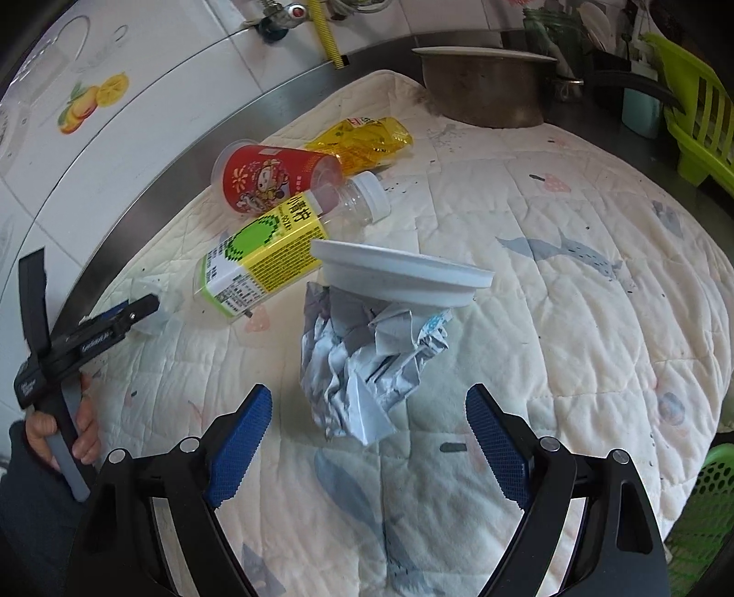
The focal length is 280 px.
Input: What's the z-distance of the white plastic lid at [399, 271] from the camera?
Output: Depth: 10.1 centimetres.
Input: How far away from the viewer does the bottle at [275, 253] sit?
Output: That's 18.5 centimetres.
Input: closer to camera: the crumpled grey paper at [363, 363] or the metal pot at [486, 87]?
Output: Should be the crumpled grey paper.
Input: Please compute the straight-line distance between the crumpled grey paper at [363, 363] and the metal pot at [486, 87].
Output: They're about 30.7 centimetres apart.
